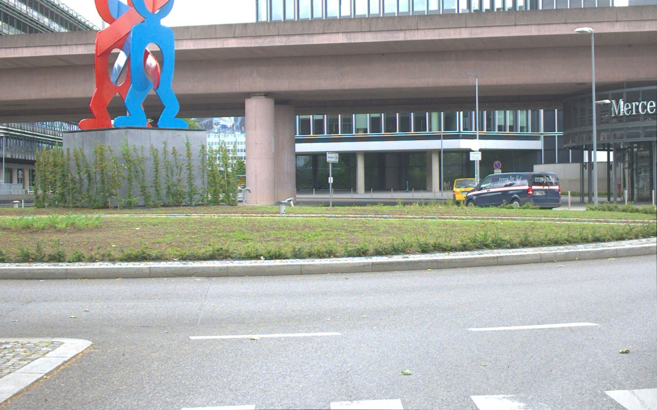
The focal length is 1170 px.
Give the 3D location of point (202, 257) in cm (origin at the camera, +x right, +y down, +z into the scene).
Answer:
(-212, 96, 2004)

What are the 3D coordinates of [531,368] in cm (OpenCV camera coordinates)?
(170, 139, 974)

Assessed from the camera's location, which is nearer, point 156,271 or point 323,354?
point 323,354

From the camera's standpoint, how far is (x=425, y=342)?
11.5 meters

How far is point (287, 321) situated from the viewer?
13494mm

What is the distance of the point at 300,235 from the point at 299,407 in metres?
15.3

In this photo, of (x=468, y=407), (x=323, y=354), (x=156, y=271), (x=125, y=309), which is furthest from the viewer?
(x=156, y=271)

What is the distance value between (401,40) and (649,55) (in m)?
15.5

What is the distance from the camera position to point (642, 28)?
2728 inches

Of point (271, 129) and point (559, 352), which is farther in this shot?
point (271, 129)

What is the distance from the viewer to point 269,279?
18.2 m

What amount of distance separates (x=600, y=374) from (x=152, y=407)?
376cm

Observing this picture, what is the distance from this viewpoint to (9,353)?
10.6 m

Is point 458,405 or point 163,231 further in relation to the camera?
point 163,231

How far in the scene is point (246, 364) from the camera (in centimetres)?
1003

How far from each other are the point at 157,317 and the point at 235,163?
22.8 meters

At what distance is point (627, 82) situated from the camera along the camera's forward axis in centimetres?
7352

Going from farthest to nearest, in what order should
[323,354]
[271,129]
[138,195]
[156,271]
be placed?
[271,129] → [138,195] → [156,271] → [323,354]

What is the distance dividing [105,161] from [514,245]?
51.9ft

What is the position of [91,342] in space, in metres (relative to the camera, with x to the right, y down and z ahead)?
(-2.27, 1.37, 11.36)

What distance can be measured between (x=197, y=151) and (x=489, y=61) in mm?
43592

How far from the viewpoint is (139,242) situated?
2205 centimetres

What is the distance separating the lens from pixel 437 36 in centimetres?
7245
